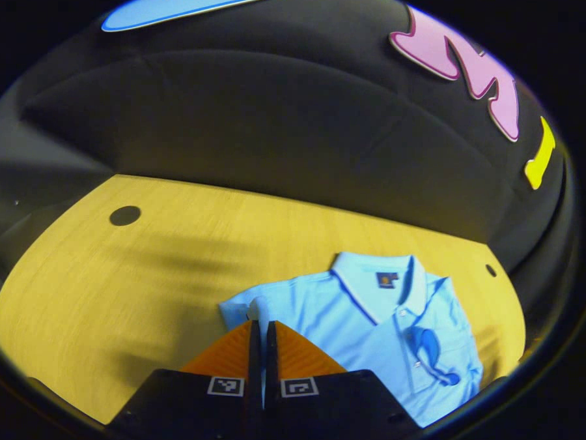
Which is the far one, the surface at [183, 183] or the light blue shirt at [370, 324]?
The surface at [183, 183]

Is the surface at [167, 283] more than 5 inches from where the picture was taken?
Yes

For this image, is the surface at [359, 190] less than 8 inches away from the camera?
No

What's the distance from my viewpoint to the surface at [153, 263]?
8.0 inches

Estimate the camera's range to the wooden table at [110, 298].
5.7 inches

